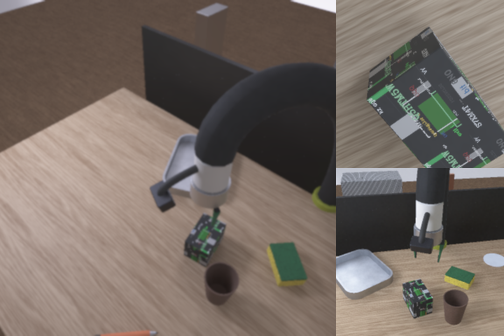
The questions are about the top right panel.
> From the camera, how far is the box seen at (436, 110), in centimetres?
Roughly 27.3 centimetres.
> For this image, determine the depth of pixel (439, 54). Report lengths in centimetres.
25.8 centimetres.
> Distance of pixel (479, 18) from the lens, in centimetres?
I'd estimate 32.4 centimetres.
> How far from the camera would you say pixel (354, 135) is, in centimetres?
35.4 centimetres.
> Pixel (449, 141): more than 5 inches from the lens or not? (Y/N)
Y
